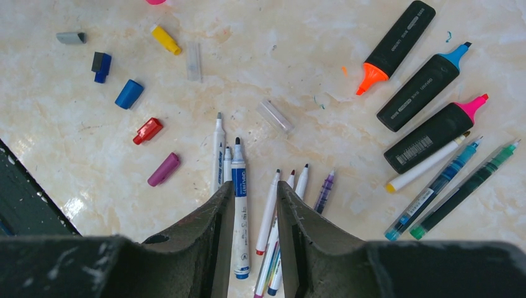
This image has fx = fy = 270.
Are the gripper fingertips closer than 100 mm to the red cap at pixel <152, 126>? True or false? false
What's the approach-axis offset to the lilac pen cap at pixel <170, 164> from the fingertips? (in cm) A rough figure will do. About 9 cm along the axis.
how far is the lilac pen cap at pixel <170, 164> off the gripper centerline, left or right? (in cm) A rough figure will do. My estimate is 9 cm left.
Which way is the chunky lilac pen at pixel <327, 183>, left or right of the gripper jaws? Right!
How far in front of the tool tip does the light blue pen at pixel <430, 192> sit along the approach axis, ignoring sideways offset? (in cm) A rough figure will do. It's 4 cm.
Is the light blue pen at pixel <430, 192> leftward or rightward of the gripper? For the light blue pen at pixel <430, 192>, it's right.
